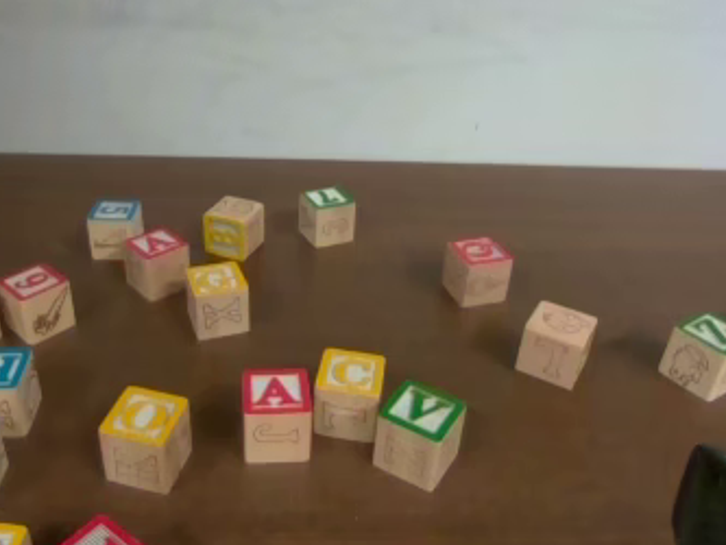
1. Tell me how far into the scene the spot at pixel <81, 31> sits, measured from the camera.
Approx. 54.6 cm
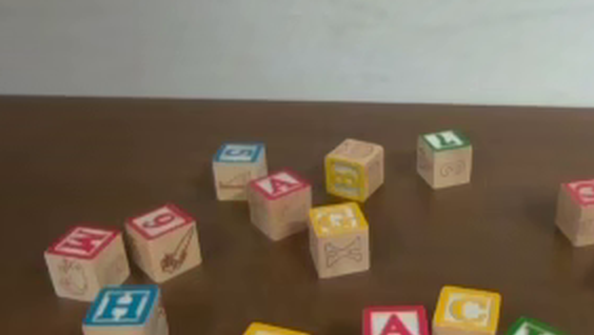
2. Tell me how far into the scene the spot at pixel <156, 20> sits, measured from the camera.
Approx. 62.3 cm
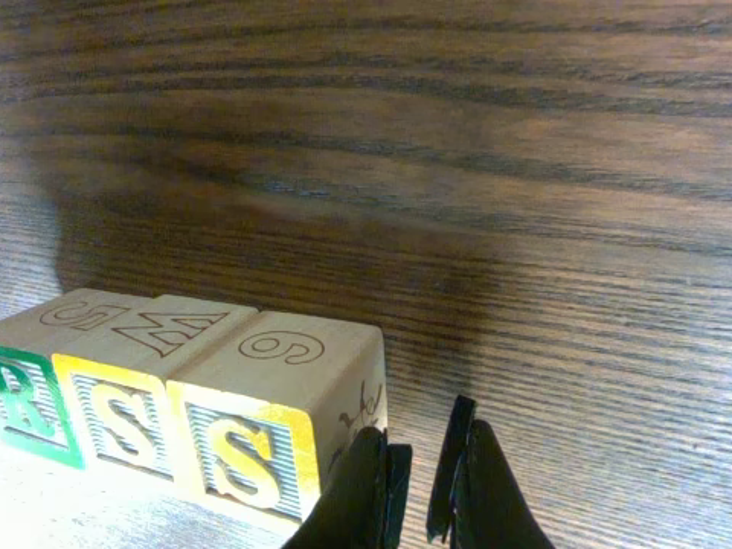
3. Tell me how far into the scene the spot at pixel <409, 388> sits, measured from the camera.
Approx. 10.8 cm
